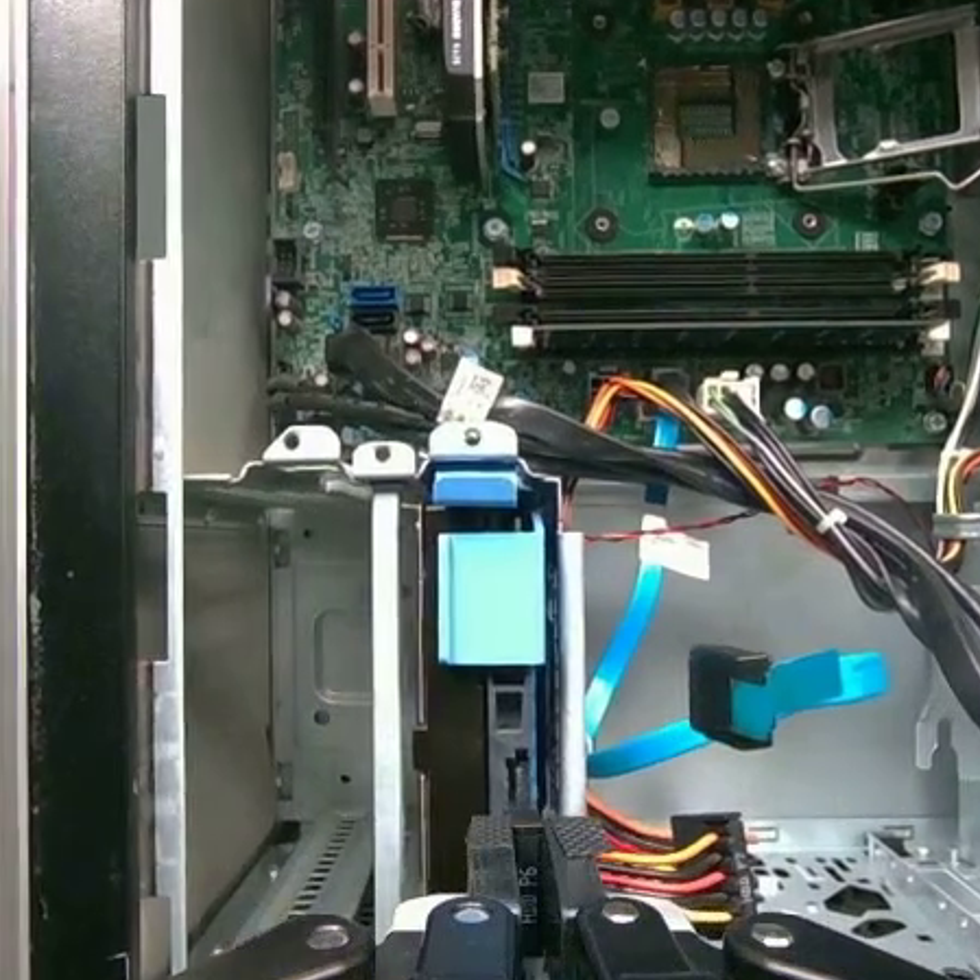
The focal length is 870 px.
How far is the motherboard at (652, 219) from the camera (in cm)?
31.2
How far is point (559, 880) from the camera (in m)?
0.131
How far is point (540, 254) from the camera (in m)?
0.303
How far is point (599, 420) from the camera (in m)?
0.272
